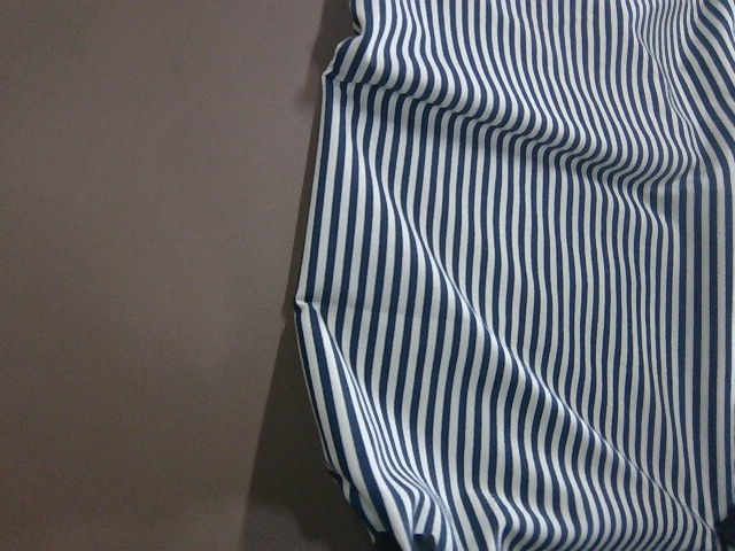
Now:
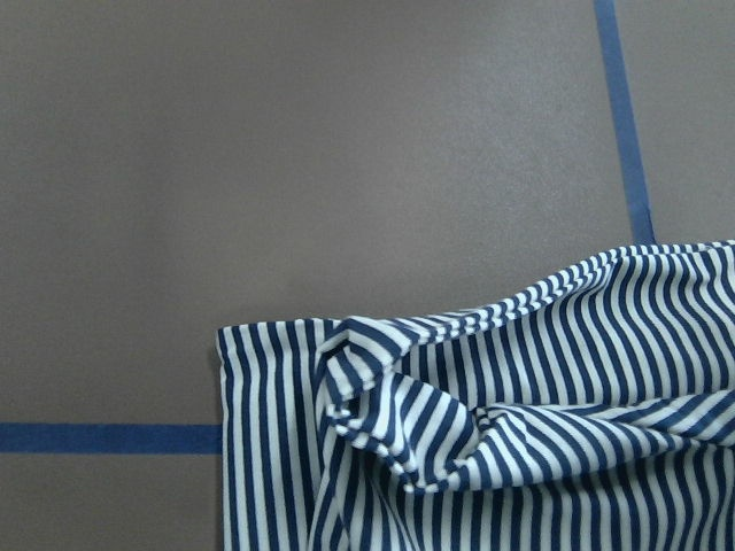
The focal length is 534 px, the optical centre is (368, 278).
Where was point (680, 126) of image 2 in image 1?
out of view
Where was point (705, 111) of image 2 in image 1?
out of view
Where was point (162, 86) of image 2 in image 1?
out of view
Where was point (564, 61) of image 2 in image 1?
out of view
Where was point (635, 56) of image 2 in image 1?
out of view
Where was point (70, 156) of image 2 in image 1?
out of view
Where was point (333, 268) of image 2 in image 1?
out of view
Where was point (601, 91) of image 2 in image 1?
out of view
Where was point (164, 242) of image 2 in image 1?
out of view
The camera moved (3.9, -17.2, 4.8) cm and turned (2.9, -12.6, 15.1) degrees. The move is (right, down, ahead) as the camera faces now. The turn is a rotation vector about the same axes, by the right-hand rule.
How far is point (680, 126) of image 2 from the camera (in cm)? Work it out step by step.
Same point in image 1: out of view, so can't triangulate
Depth ≈ 23.8 cm
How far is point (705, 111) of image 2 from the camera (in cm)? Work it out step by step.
Same point in image 1: out of view, so can't triangulate
Depth ≈ 24.2 cm
